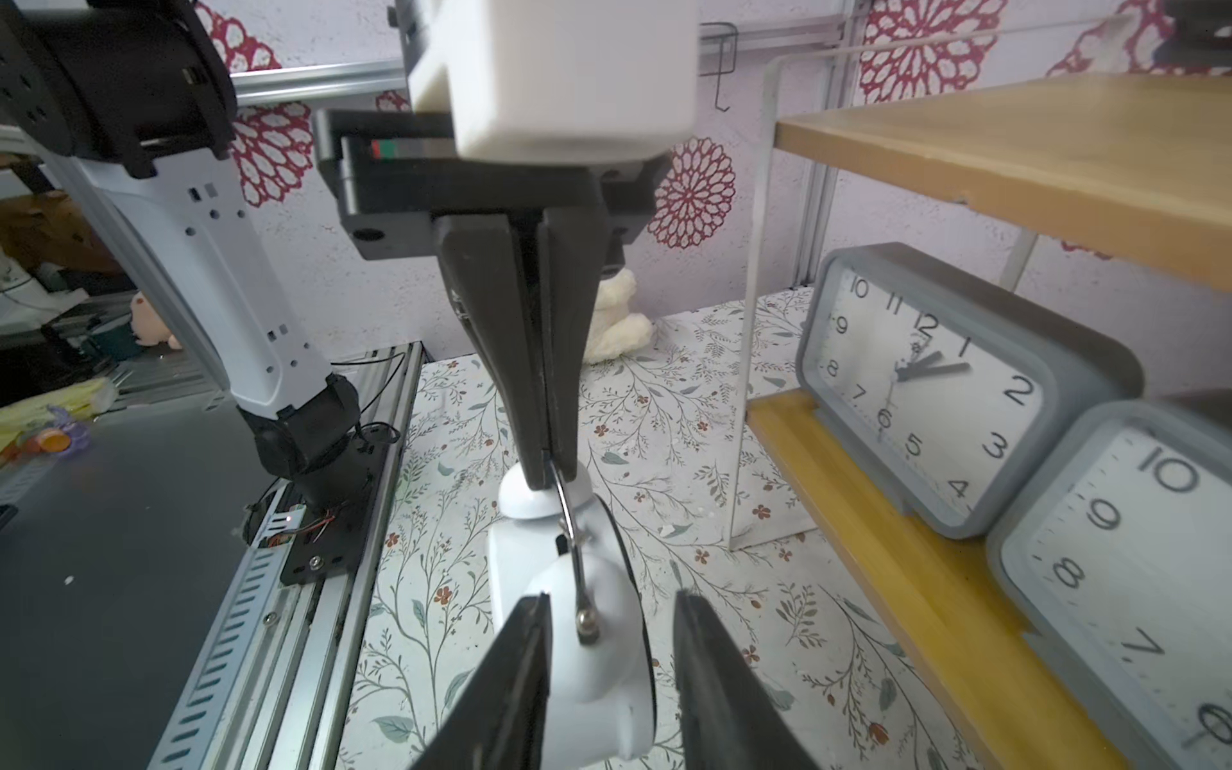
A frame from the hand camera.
Estimate depth: the grey clock at [951, 378]. In centimeters, please. Digits only. -> 21.1
need width of the grey clock at [951, 378]
In centimeters, please. Digits only. -> 14.7
